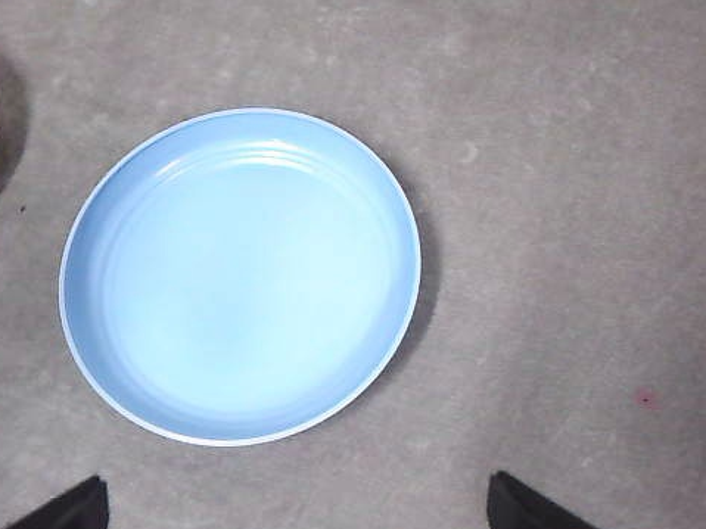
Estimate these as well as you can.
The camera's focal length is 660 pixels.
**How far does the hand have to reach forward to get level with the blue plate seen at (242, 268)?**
26.6cm more.

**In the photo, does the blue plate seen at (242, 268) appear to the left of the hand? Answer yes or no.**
Yes.

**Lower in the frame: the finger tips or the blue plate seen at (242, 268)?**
The finger tips are lower in the frame.

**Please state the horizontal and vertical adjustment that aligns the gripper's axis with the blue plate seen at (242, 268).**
It's 3.2cm to the left and 3.0cm down in the gripper's frame.

